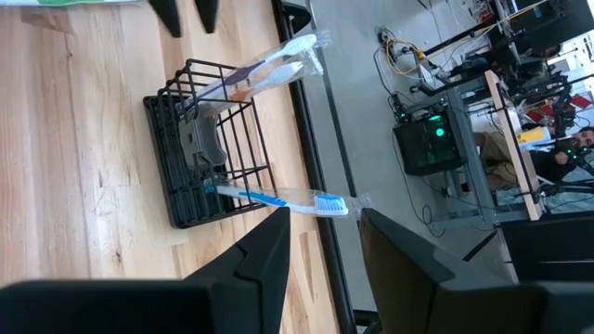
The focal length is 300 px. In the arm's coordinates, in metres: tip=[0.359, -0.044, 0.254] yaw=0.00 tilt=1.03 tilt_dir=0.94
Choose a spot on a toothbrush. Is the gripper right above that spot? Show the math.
Toothbrush: at (330, 204)
Where the gripper would land: (111, 265)
Gap right in the picture ~ 0.112 m
Gap up in the picture ~ 0.048 m
Picture right, in the arm's axes = (cos(yaw), sin(yaw)) = (cos(0.00), sin(0.00)) = (1.000, 0.000)
Picture up, in the arm's axes = (-sin(yaw), cos(yaw)) = (0.000, 1.000)
Move = gap right * picture right + gap up * picture up = 0.112 * (1.000, 0.000) + 0.048 * (0.000, 1.000) = (0.112, 0.048) m
Goal = tip + move = (0.359, -0.044) + (0.112, 0.048) = (0.471, 0.004) m
Length of the move = sqrt(0.112**2 + 0.048**2) = 0.122 m
Lined up (within 0.02 m)? 0.122 >= 0.02, so no
